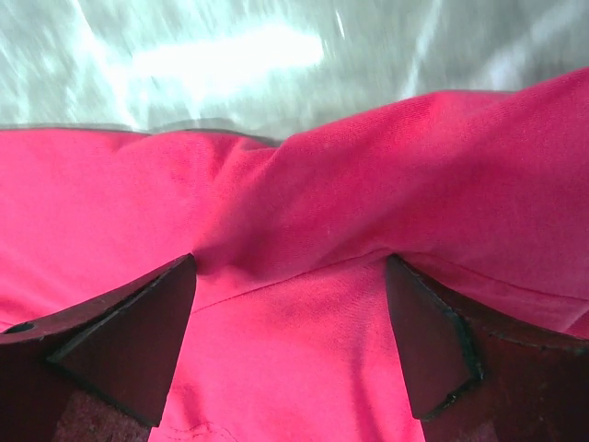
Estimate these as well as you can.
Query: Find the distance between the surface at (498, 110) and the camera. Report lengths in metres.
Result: 0.114 m
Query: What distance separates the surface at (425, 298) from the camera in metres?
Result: 0.100 m
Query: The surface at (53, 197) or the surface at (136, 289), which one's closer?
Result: the surface at (136, 289)
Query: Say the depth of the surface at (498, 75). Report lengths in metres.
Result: 0.115 m
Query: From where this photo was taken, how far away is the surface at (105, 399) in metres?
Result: 0.082 m
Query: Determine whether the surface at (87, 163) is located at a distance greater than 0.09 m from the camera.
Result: yep
